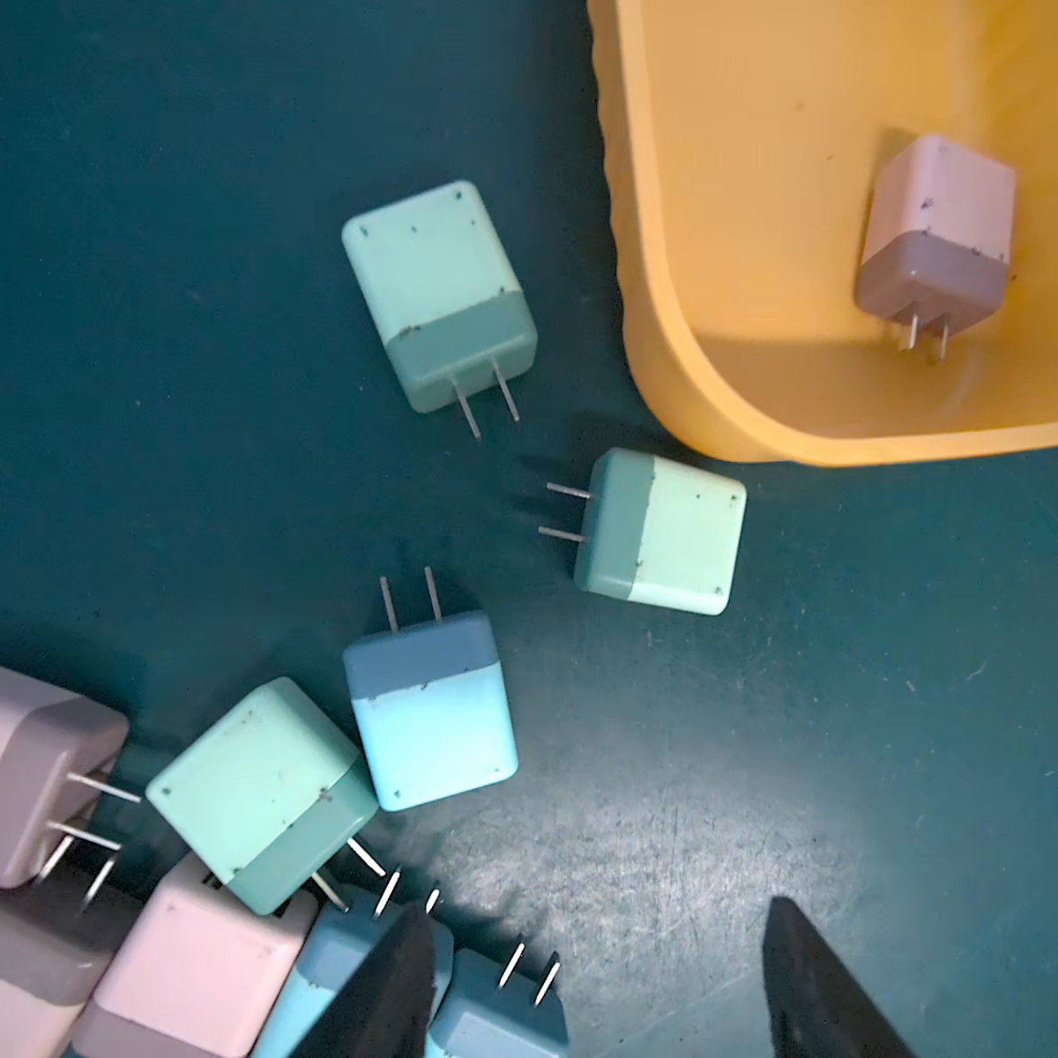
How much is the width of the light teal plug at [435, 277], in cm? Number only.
4.0
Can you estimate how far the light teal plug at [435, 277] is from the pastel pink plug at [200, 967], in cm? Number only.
18.4
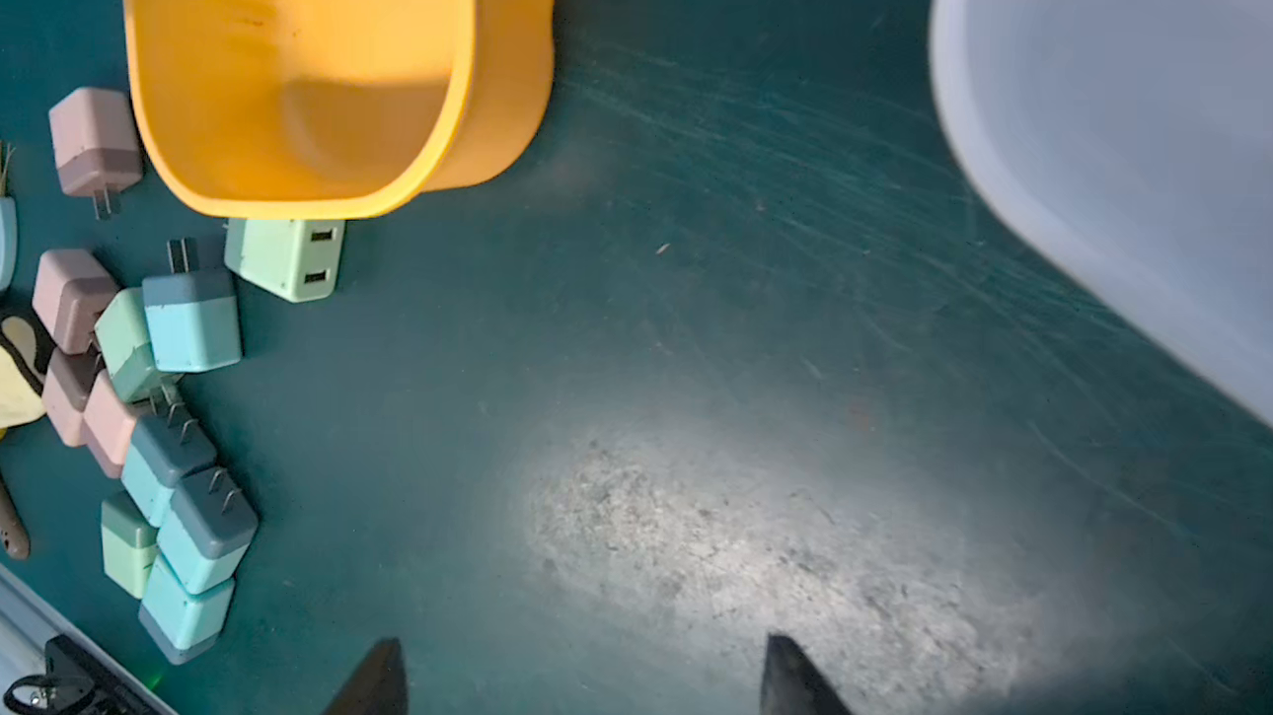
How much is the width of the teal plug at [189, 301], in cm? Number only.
4.5
